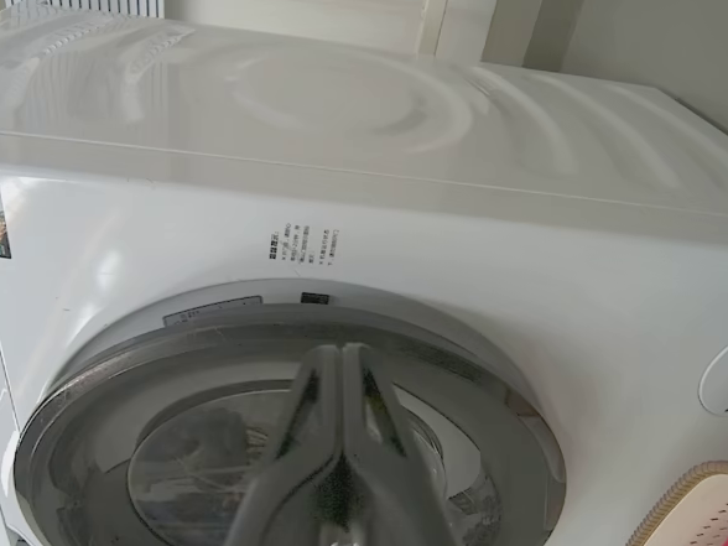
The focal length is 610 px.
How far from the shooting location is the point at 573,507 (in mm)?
565

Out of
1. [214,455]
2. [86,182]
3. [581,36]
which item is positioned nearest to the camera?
[86,182]

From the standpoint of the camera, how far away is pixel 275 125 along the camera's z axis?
0.512m

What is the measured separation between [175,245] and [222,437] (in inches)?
7.63

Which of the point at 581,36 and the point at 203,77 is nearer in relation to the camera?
the point at 203,77

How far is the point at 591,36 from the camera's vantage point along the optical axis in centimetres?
107.3

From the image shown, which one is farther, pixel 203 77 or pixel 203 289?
pixel 203 77

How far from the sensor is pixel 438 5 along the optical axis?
1207 millimetres

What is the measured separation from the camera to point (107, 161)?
416mm

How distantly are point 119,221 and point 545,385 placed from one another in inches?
13.70

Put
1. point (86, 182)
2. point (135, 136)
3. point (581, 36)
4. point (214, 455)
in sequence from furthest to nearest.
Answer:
point (581, 36), point (214, 455), point (135, 136), point (86, 182)

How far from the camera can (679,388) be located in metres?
0.506

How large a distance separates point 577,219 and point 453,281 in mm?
100

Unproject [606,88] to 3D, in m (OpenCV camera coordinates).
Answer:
(0.289, -0.223, 0.775)

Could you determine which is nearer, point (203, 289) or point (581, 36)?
point (203, 289)

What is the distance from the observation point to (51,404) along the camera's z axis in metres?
0.427

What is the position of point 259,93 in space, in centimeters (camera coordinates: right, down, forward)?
(-9.9, -16.5, 56.8)

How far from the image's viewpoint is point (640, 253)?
0.451 meters

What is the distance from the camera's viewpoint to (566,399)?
503 mm

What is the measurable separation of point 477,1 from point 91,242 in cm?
108.0

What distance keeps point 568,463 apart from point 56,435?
43.1 centimetres

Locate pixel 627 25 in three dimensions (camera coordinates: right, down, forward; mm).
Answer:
(395, -375, 977)

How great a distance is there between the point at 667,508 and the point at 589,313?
0.220 m
